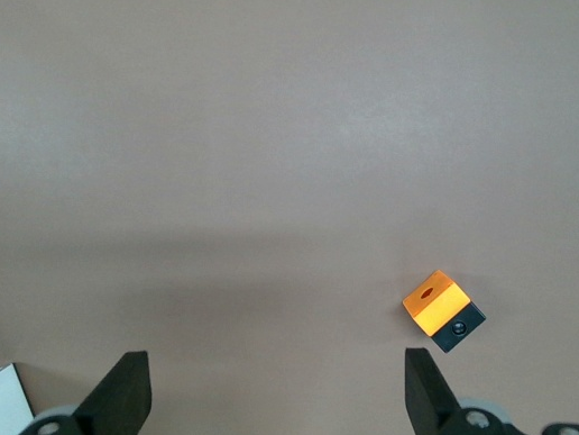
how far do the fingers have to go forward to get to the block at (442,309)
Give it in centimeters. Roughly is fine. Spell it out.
thirty-eight centimetres

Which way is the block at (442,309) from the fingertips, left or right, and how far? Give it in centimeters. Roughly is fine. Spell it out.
right nineteen centimetres

